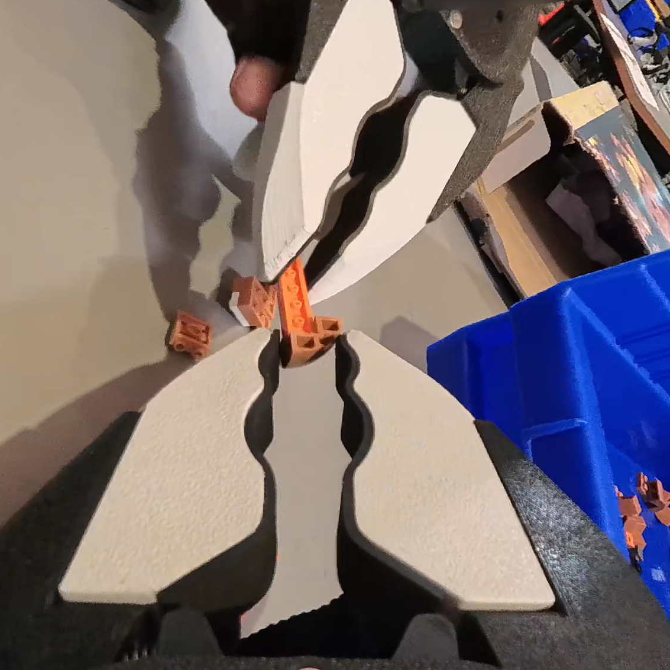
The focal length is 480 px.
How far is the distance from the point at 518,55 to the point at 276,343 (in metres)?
0.146

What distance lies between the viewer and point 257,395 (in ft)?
0.324

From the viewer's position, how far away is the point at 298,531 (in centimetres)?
19.9

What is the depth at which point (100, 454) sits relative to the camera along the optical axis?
81mm

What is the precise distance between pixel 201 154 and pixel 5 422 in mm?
161

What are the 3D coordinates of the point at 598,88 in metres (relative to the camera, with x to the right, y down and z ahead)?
(0.290, -0.271, 0.572)

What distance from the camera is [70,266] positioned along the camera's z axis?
7.06 inches

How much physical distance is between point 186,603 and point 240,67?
0.160 metres

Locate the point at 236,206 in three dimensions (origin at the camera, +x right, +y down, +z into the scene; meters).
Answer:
(-0.052, -0.065, 0.248)

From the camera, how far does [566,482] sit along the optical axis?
0.577 ft

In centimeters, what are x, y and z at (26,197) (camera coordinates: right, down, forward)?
(-11.8, -5.2, 17.9)

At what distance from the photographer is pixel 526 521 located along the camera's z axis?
0.245ft

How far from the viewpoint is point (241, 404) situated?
96 mm

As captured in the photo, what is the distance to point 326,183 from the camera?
149 millimetres

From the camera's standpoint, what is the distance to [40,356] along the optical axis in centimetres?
16.0
